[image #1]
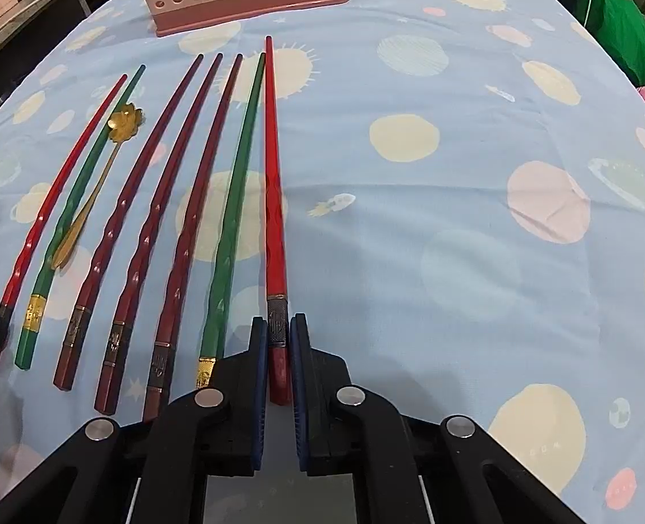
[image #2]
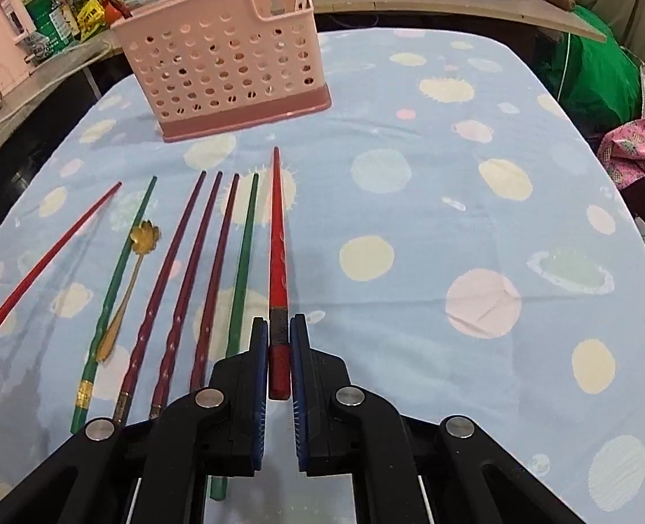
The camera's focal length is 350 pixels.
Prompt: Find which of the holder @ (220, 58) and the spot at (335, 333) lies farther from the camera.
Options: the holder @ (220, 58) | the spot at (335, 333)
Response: the holder @ (220, 58)

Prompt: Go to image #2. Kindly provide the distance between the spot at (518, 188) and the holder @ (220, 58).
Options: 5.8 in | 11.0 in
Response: 11.0 in

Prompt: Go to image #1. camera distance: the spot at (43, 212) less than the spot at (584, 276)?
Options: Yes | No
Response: No

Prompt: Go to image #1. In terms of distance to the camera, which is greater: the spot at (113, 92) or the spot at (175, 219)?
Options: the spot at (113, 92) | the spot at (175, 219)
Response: the spot at (113, 92)

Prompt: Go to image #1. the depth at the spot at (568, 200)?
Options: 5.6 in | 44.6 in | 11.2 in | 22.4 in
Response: 5.6 in

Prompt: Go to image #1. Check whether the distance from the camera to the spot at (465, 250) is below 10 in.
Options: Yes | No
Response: Yes

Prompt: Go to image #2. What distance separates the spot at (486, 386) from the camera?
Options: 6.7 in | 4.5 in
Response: 6.7 in

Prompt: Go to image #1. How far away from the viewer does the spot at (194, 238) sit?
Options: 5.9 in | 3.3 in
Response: 5.9 in

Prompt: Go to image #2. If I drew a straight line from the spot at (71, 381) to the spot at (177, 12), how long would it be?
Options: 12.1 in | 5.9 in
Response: 12.1 in

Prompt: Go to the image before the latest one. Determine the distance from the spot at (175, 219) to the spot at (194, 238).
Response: 0.7 in.

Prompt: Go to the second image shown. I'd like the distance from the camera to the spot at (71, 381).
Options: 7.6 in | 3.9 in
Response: 7.6 in

